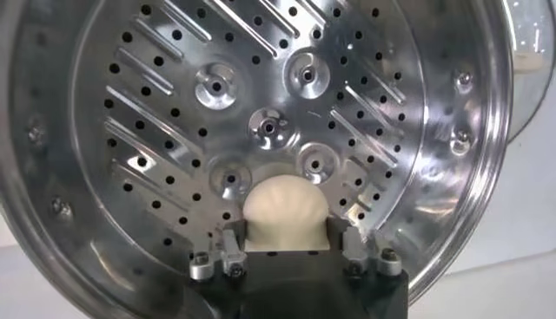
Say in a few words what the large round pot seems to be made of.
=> Shiny metal, likely stainless steel.
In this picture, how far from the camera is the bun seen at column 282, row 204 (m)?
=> That's 0.230m.
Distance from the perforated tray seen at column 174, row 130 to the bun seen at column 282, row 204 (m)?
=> Roughly 0.101m in a straight line.
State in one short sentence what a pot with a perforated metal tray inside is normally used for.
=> It is normally used for steaming food.
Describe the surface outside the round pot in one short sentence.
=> The pot sits on a plain, whitish surface.
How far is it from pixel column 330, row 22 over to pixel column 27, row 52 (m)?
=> That's roughly 0.192m.
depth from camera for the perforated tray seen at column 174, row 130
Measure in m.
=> Its depth is about 0.215m.
